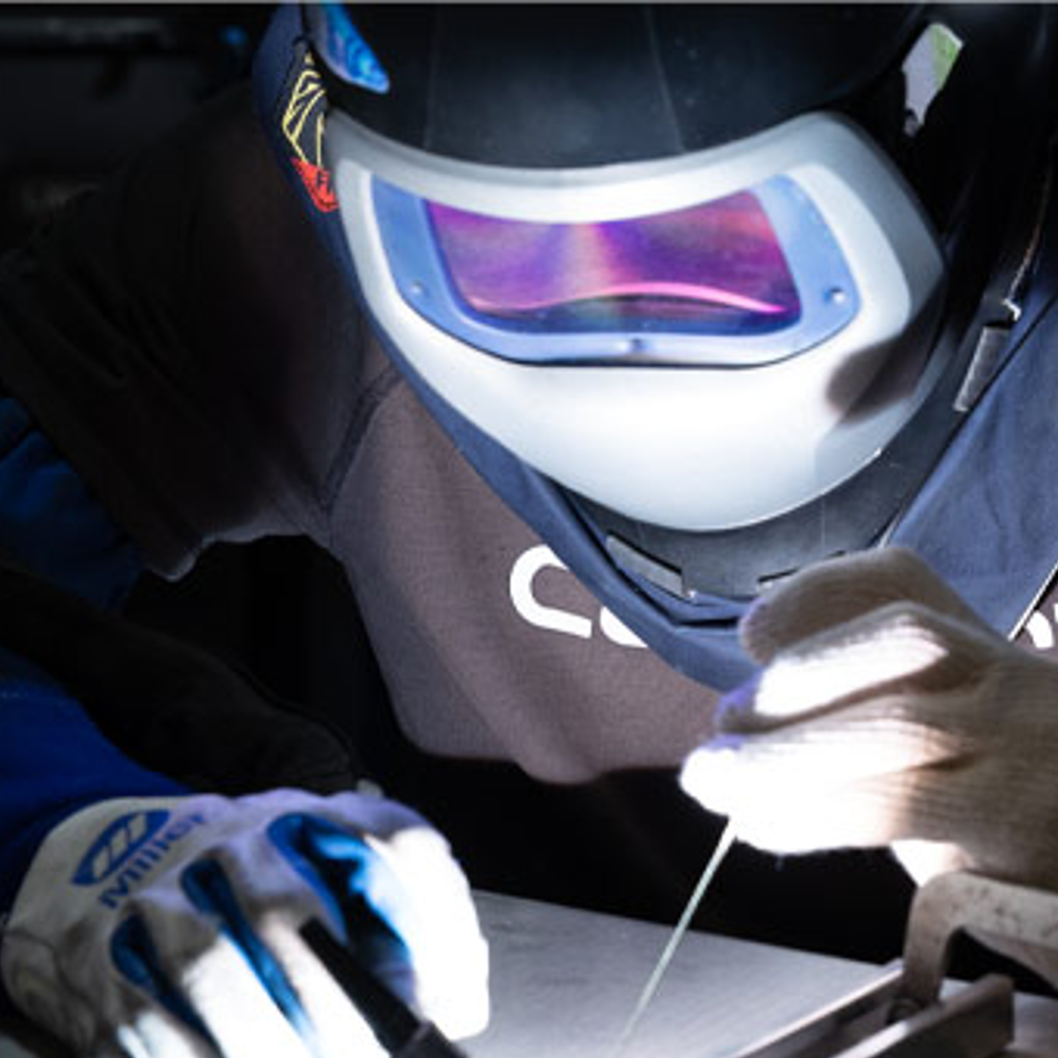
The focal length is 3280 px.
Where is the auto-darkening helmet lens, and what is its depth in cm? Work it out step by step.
Pixel: (623, 278)
Edges: (393, 272), (847, 284)
Span in the image = √((847 − 393)² + (284 − 272)²) = 454 px
True span ≈ 15.0 cm
Distance from the camera = focal length × true span / span in the image = 3280 × 15.0 / 454 = 108.4 cm
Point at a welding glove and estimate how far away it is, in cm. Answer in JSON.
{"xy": [938, 754], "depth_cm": 97.0}
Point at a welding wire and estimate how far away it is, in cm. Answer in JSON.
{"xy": [664, 963], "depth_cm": 105.2}
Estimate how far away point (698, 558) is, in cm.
116.2
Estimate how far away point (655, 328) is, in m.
1.083
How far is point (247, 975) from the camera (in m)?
0.963
